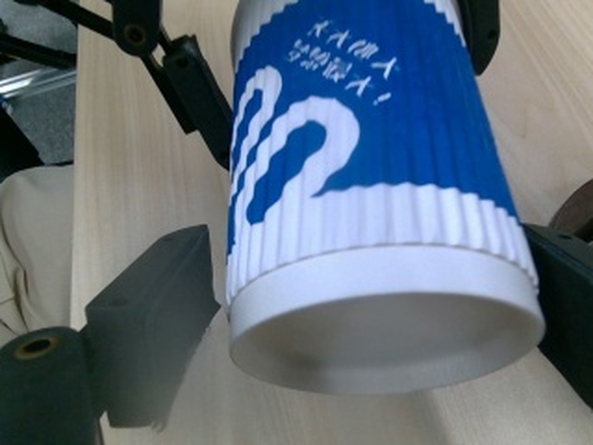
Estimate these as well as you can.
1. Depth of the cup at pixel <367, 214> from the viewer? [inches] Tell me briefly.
Depth: 1.9 inches.
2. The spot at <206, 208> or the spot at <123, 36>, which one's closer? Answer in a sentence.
The spot at <123, 36> is in front.
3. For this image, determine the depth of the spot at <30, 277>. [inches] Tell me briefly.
11.7 inches, roughly.
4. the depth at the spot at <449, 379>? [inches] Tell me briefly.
3.2 inches from the camera.
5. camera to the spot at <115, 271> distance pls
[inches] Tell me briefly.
Maybe 7.9 inches.
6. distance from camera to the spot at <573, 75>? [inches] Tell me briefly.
Somewhere near 8.2 inches.
